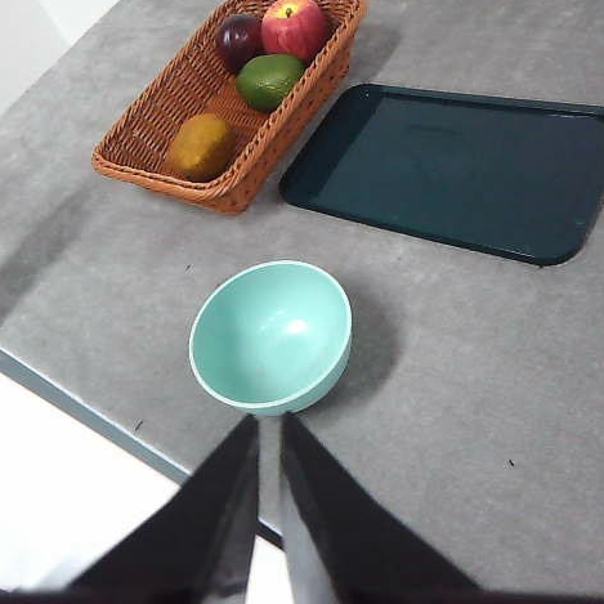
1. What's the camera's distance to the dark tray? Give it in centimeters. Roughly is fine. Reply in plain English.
Its depth is about 48 cm.
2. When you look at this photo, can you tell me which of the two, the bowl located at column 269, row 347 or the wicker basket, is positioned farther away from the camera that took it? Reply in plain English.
The wicker basket sits farther back.
